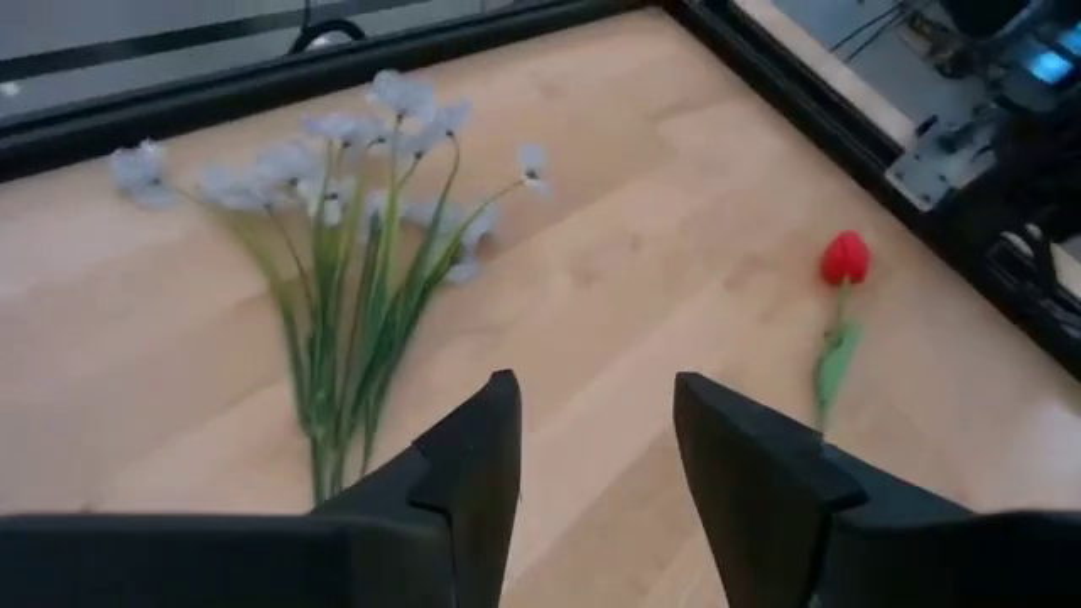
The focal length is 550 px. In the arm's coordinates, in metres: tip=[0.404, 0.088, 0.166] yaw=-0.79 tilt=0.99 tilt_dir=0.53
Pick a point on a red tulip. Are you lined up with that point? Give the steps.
Red tulip: at (847, 259)
Where the gripper would land if it went straight down: (435, 554)
Offset right in the picture ≈ 0.277 m
Offset up in the picture ≈ 0.213 m
Picture right, in the arm's axes = (cos(yaw), sin(yaw)) = (cos(-0.79), sin(-0.79)) = (0.704, -0.710)
Picture up, in the arm's axes = (-sin(yaw), cos(yaw)) = (0.710, 0.704)
Move = offset right × picture right + offset up × picture up = 0.277 × (0.704, -0.710) + 0.213 × (0.710, 0.704) = (0.346, -0.047) m
Goal = tip + move = (0.404, 0.088) + (0.346, -0.047) = (0.750, 0.041) m
Length of the move = √(0.346² + (-0.047)²) = 0.349 m
Lined up (within 0.02 m)? 0.349 ≥ 0.02, so no
